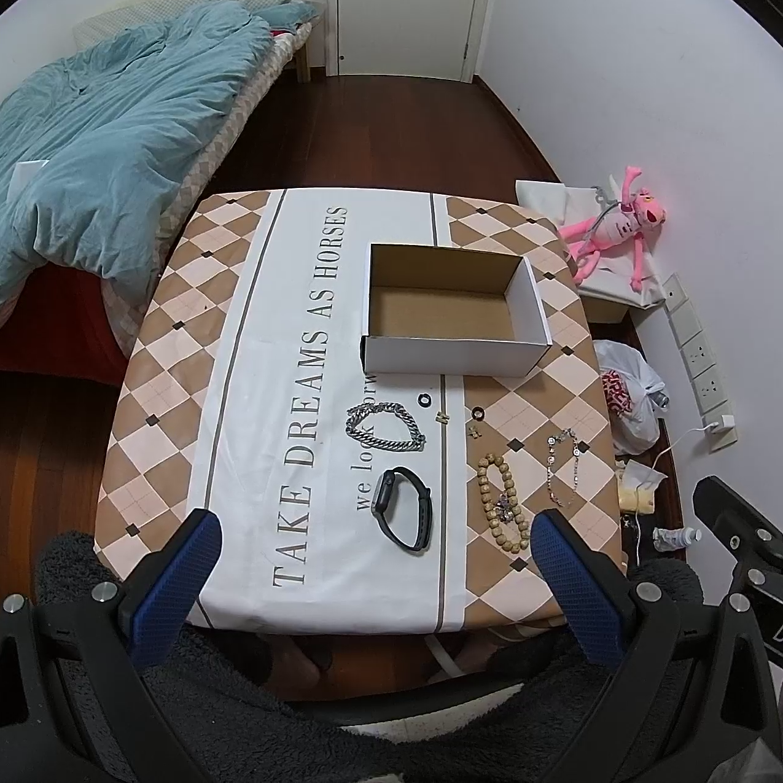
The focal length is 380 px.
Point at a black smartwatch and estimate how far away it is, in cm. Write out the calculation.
Location: (382, 495)
Edge pixels: (398, 545), (407, 469)
Apparent size = √((407 − 398)² + (545 − 469)²) = 77 px
Physical size ≈ 7.1 cm
Depth = focal length × physical size / apparent size = 380 × 7.1 / 77 = 35.0 cm
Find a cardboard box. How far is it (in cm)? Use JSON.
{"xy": [440, 310], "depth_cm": 42.0}
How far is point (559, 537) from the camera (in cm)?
9.1
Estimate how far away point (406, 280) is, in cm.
41.8
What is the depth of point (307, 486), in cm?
33.9
